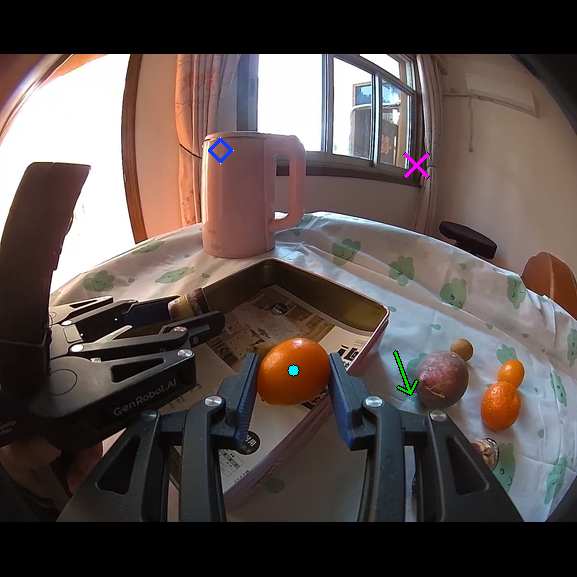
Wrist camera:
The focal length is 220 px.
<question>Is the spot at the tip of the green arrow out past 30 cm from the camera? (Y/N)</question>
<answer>N</answer>
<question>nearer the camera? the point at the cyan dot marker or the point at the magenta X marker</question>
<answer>point at the cyan dot marker</answer>
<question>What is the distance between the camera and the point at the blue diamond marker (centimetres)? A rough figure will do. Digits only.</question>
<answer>27</answer>
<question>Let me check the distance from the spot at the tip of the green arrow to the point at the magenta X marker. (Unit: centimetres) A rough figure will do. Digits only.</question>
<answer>231</answer>
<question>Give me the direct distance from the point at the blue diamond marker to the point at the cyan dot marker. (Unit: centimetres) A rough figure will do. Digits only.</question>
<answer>33</answer>
